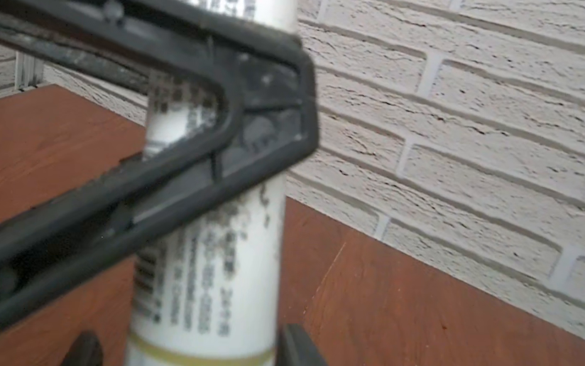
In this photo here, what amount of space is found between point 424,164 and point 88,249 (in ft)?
1.864

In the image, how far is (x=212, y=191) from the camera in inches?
2.65

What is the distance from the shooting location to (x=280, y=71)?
71mm

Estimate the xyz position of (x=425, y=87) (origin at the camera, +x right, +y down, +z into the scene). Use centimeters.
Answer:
(14.3, -10.5, 57.1)

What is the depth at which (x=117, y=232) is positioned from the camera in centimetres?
6.2

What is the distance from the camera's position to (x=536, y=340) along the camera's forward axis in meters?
0.545

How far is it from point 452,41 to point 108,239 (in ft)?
1.783

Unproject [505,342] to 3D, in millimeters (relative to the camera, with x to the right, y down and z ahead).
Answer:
(184, 128, 528)

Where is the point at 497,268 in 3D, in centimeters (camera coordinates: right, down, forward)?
(21.3, 7.8, 61.1)

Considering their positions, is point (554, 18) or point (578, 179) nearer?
point (554, 18)

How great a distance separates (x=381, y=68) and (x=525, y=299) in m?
0.274

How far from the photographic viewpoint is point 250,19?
0.072 metres

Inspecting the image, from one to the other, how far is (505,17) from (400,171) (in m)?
0.193

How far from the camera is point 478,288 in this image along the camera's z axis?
24.50 inches

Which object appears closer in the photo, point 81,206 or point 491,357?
point 81,206

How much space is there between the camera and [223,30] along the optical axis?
0.213 ft

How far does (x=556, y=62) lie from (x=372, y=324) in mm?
300

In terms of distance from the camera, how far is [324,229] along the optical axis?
598 mm

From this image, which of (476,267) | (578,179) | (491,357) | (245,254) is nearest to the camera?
(245,254)

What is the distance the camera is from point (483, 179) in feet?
1.923

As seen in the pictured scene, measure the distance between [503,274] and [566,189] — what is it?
0.109 meters

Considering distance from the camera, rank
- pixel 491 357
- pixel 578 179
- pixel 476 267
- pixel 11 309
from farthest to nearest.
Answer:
pixel 476 267 > pixel 578 179 > pixel 491 357 > pixel 11 309

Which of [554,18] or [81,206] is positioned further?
[554,18]
